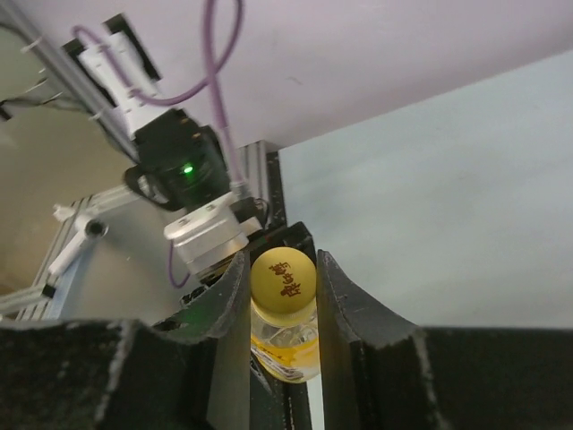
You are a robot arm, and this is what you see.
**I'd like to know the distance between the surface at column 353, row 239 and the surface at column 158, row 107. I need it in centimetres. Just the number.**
35.5

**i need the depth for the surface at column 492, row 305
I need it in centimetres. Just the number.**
44.6

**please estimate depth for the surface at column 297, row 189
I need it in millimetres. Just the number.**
708

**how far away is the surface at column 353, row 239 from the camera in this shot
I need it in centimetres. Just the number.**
58.4

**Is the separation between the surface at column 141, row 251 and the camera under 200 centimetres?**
yes

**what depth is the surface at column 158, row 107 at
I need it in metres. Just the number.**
0.402

